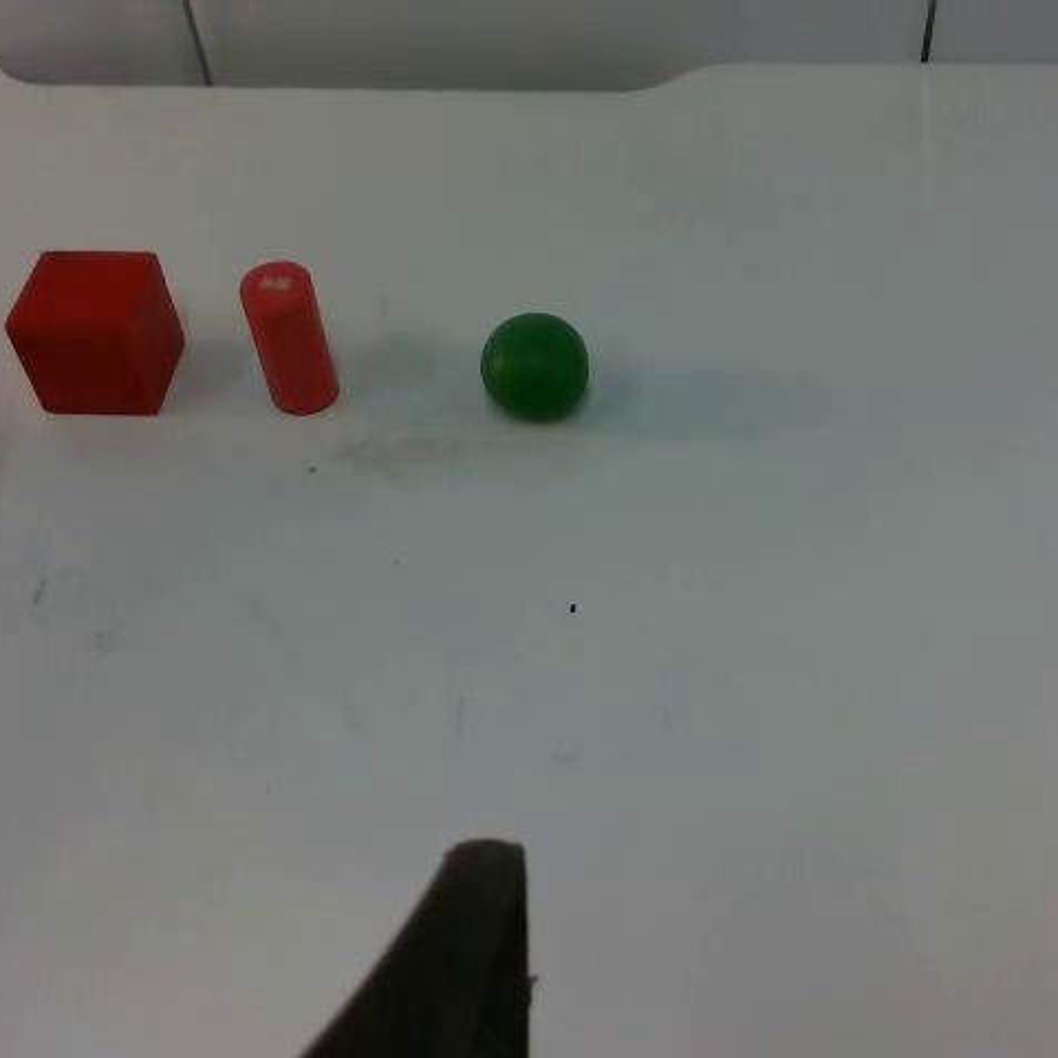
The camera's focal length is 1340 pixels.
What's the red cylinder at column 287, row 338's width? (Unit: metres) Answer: 0.028m
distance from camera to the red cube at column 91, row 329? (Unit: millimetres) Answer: 541mm
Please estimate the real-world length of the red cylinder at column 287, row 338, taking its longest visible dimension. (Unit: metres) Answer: 0.066m
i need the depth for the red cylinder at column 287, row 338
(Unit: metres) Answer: 0.541m
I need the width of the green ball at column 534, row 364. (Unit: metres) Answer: 0.044m
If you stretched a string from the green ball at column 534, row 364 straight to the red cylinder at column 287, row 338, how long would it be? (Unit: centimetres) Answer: 10.0cm
